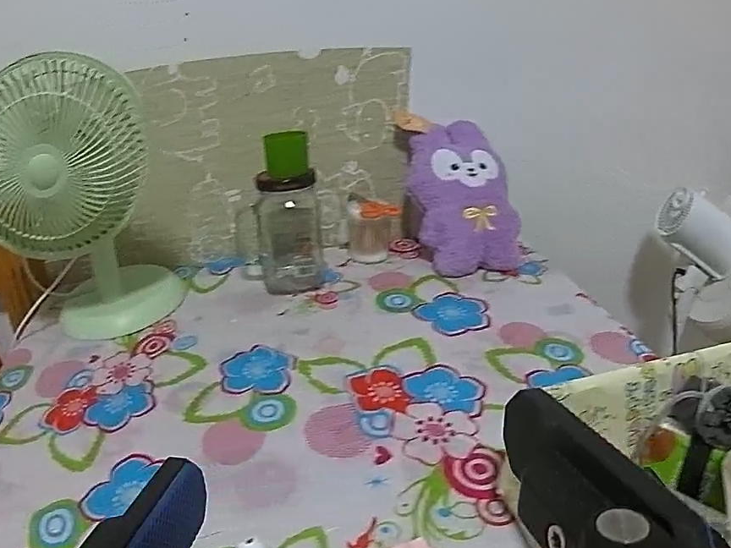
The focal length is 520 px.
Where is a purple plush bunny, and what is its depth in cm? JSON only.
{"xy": [458, 183], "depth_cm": 65.5}
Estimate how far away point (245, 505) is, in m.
0.342
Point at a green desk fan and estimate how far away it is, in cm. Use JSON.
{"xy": [50, 137], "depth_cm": 38.2}
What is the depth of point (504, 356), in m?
0.506
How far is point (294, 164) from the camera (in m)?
0.568
